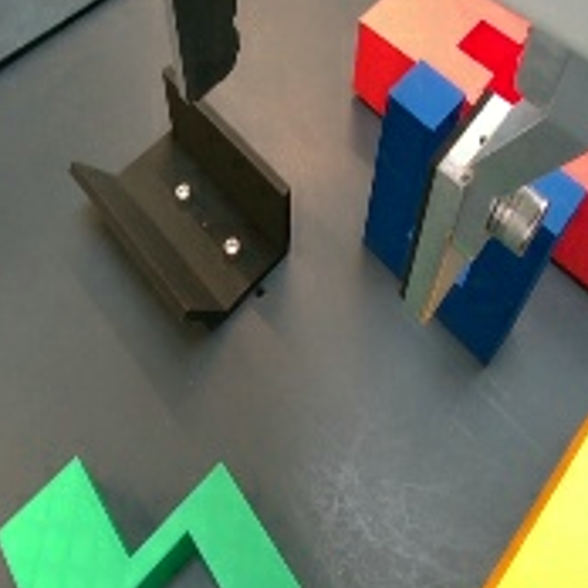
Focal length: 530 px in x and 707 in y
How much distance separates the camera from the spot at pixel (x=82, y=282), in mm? Depth: 343 millimetres.
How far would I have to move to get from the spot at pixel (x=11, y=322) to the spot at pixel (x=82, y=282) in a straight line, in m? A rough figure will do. That's roughly 0.05 metres.
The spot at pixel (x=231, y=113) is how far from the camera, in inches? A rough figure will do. Roughly 16 inches from the viewpoint.
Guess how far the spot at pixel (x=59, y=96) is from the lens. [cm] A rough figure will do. Looks like 41 centimetres.
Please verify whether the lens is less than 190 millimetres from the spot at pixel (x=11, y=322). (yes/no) no
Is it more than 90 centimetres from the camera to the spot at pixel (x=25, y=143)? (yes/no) no
